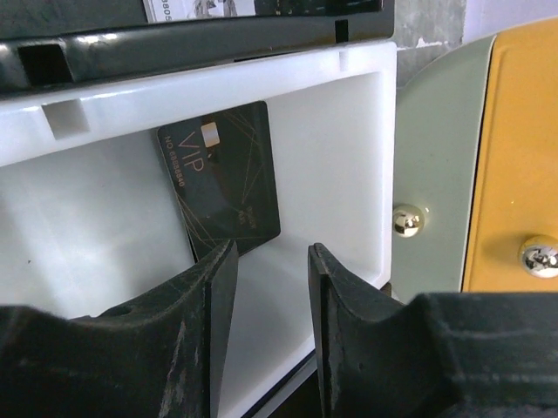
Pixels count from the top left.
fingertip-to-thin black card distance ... 0.061 m.
